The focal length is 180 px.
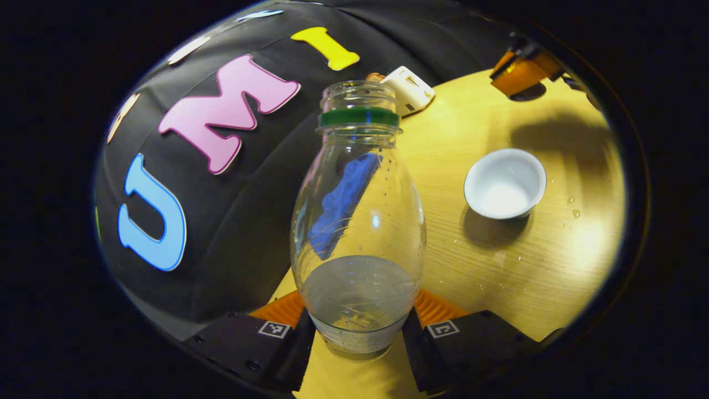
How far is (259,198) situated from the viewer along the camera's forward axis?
0.432 m

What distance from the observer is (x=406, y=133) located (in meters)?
0.454

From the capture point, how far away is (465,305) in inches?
4.83

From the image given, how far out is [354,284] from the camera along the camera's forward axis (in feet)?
0.216

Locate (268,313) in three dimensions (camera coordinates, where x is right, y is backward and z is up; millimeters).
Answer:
(-48, -72, -71)

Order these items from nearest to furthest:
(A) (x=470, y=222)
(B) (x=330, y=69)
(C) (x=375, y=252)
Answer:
(C) (x=375, y=252) → (A) (x=470, y=222) → (B) (x=330, y=69)

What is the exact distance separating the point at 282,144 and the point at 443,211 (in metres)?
0.432

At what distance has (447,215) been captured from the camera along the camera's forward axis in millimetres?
214

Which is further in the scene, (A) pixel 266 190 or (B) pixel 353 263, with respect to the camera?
(A) pixel 266 190

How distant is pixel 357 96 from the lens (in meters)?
0.061

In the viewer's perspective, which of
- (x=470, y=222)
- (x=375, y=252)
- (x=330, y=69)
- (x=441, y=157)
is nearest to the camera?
(x=375, y=252)

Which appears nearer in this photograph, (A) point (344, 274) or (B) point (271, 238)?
(A) point (344, 274)

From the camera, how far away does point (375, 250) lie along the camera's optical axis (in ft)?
0.211

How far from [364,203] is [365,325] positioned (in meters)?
0.068

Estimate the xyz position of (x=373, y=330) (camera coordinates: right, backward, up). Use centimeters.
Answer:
(0.9, -6.7, -7.3)

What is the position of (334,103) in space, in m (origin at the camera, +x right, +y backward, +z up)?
(-0.009, -0.064, 0.048)

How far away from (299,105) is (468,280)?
58.4cm

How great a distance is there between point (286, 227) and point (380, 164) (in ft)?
1.593

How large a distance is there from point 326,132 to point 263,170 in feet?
1.409

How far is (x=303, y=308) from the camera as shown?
85 millimetres

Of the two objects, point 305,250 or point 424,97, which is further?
point 424,97

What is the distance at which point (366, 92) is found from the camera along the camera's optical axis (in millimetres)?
60

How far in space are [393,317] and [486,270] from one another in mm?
131
